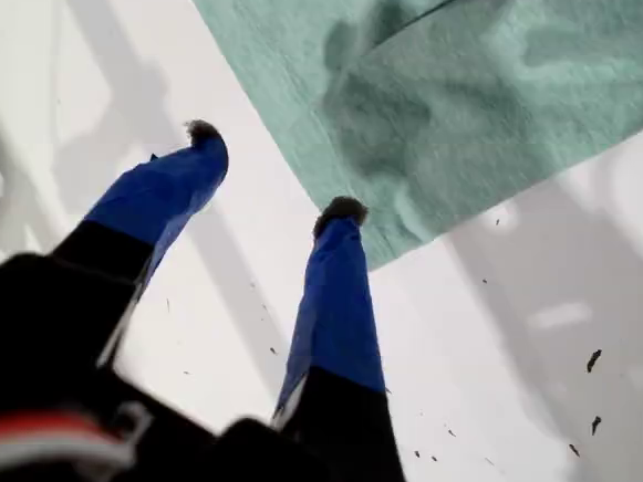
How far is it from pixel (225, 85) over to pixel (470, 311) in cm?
15.3 centimetres
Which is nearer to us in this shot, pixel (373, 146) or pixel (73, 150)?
Pixel (373, 146)
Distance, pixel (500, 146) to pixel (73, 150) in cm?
25.6 centimetres
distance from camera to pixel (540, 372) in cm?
23.3 centimetres
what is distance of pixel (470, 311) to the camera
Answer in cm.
23.8 centimetres
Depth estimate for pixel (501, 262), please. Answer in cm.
22.2 centimetres
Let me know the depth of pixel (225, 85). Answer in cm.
25.6 centimetres
